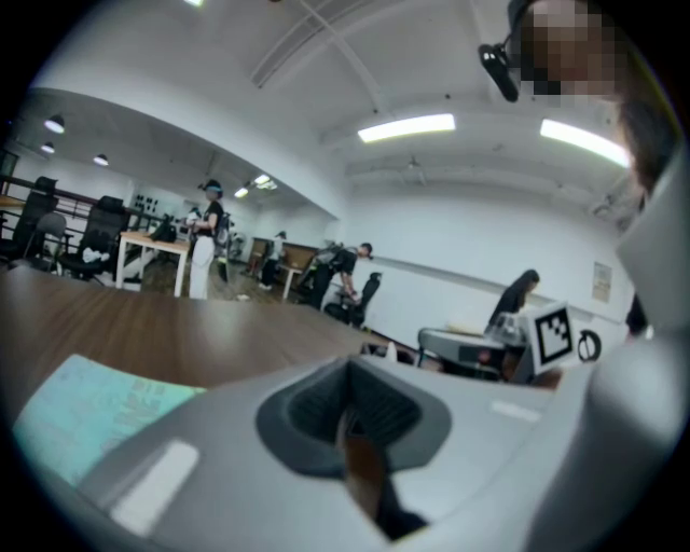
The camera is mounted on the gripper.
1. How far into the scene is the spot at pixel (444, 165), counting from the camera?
2.10 meters.
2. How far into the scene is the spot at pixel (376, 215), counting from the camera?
3.28 meters.
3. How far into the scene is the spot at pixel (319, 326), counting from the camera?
0.62 meters.
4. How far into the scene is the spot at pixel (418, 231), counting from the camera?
2.74 meters.
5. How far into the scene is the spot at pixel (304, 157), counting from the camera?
2.57 meters.
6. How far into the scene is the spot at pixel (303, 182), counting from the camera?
2.74 meters.
